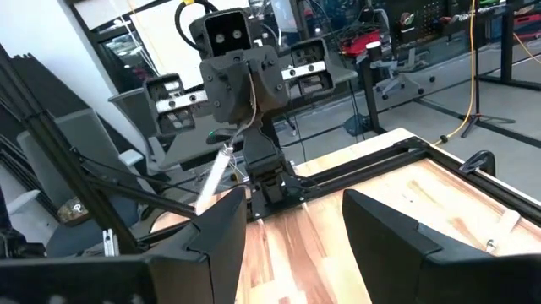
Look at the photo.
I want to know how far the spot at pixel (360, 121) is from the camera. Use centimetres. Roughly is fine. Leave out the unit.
285

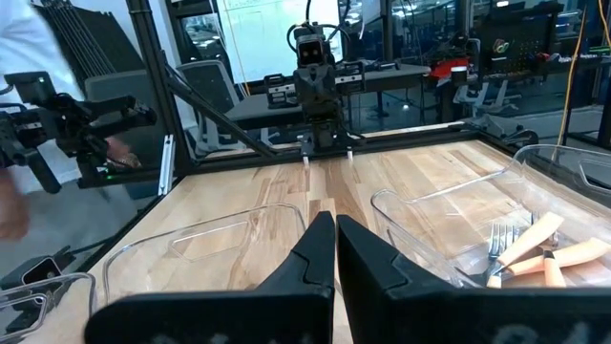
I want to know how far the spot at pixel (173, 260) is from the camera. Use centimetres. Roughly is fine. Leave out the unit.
43

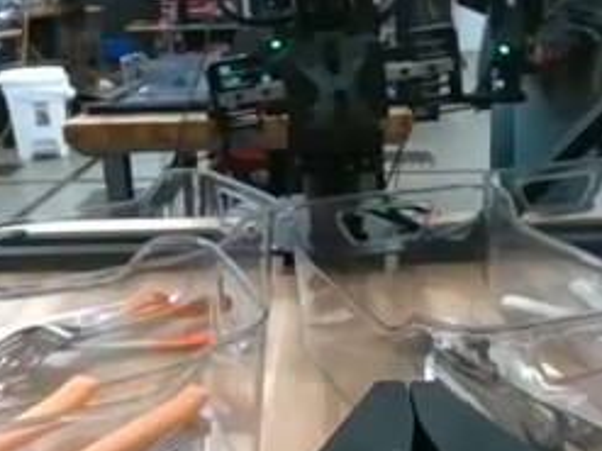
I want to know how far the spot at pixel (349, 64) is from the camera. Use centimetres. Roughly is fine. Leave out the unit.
57

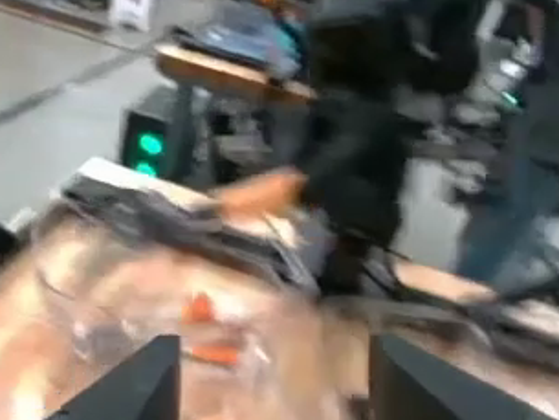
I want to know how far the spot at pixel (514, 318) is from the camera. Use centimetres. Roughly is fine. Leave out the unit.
79

